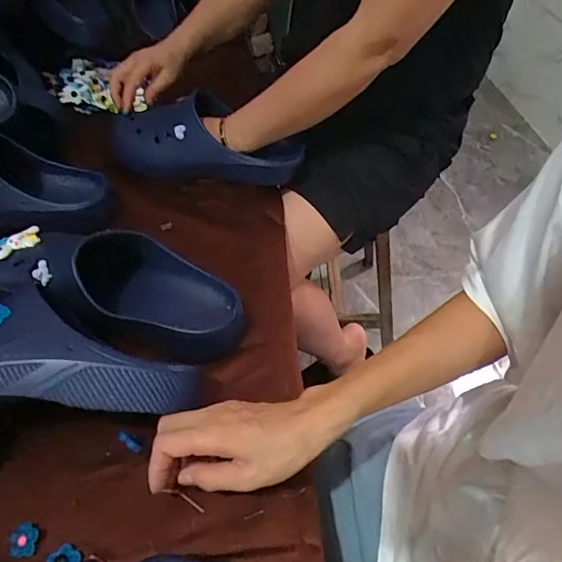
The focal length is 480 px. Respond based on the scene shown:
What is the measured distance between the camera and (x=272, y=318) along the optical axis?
1.742ft

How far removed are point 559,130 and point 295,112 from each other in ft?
5.39

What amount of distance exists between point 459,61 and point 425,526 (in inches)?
23.68

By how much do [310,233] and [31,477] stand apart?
1.471ft

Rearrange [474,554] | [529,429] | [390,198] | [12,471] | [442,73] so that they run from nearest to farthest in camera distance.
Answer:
[529,429] < [474,554] < [12,471] < [442,73] < [390,198]

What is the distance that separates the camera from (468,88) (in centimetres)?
73.9

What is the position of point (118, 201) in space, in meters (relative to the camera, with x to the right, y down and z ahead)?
(-0.218, -0.108, 0.645)

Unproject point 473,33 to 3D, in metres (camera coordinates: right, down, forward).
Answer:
(0.265, -0.341, 0.661)

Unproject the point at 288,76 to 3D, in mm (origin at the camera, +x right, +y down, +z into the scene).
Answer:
(10, -272, 641)

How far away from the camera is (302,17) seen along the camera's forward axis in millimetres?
845

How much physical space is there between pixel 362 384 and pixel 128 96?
0.64 meters

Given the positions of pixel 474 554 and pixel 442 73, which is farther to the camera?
pixel 442 73

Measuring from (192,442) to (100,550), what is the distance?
0.13 m

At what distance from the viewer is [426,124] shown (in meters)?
0.72

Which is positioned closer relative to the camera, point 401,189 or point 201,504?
point 201,504

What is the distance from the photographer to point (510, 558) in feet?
0.96

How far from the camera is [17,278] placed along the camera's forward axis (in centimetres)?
49.6

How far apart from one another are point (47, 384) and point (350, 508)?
323 mm

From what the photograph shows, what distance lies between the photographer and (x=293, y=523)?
1.289 feet

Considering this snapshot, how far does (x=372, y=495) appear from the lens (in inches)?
19.71

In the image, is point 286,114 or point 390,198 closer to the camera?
point 286,114

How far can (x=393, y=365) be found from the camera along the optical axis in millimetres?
390

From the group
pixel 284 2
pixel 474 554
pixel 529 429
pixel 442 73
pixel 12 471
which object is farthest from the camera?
pixel 284 2
